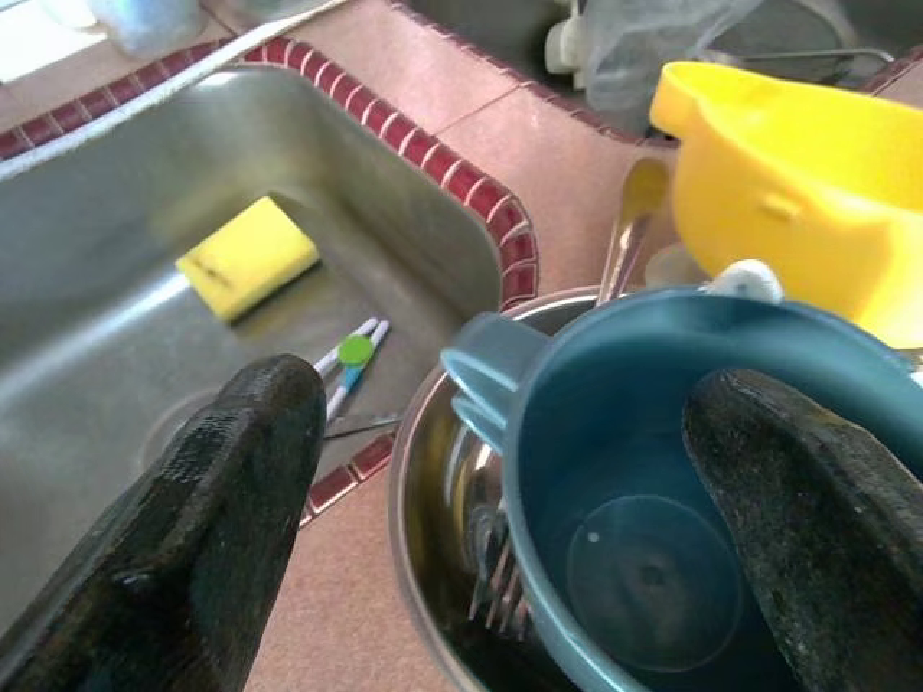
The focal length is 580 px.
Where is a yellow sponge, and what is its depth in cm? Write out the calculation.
Location: (257, 251)
Edge pixels: (201, 295), (294, 225)
Span in the image = sqrt((294 - 201)**2 + (295 - 225)**2) = 116 px
Physical span ~ 8.9 cm
Depth = focal length * physical span / span in the image = 580 * 8.9 / 116 = 44.5 cm
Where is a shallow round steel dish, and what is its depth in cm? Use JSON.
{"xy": [443, 498], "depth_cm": 18.2}
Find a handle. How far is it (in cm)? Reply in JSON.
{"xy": [488, 359], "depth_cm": 13.9}
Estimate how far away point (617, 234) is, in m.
0.203
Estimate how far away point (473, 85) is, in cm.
32.8
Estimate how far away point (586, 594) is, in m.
0.168
